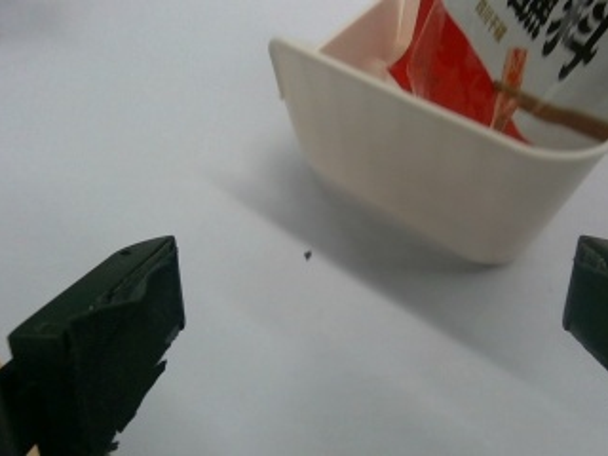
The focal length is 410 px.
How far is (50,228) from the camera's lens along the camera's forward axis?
24.1 cm

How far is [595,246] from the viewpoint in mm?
77

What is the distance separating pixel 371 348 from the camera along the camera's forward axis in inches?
7.17

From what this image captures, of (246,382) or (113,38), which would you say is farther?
(113,38)

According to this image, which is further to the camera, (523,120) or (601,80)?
(523,120)

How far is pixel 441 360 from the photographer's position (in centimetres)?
17.5

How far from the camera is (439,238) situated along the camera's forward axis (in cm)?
19.2

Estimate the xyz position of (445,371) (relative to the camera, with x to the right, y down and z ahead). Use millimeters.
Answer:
(61, 62, 173)

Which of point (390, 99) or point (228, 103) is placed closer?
point (390, 99)

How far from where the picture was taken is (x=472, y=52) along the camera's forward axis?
0.17m

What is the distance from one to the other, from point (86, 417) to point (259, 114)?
0.23 meters

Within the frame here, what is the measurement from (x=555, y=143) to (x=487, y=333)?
0.291 ft

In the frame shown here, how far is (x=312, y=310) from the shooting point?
0.20 metres

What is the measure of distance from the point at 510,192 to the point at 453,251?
66 mm

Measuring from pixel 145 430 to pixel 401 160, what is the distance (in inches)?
6.06

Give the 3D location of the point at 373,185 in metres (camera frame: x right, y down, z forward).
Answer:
(0.033, -0.020, 0.194)

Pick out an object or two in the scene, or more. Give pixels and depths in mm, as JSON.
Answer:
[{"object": "bag", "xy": [544, 57], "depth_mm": 135}]

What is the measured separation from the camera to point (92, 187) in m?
0.26
